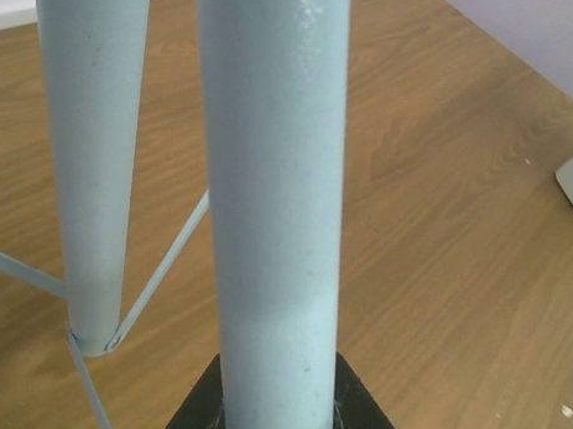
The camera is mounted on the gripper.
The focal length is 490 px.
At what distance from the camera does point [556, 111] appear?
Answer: 506 mm
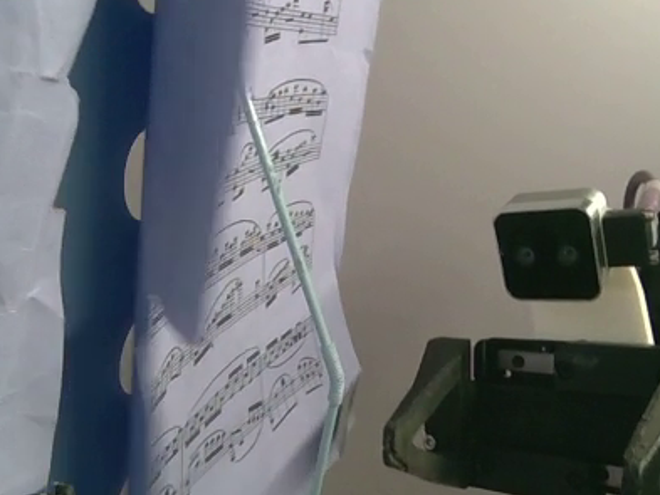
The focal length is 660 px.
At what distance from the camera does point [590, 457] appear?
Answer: 263 mm
